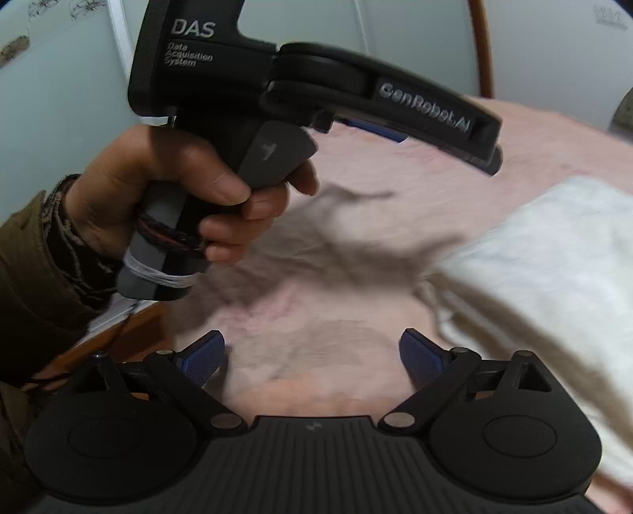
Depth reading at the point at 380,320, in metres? ~0.170 m
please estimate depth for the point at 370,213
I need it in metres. ~0.268 m
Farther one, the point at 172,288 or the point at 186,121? the point at 172,288
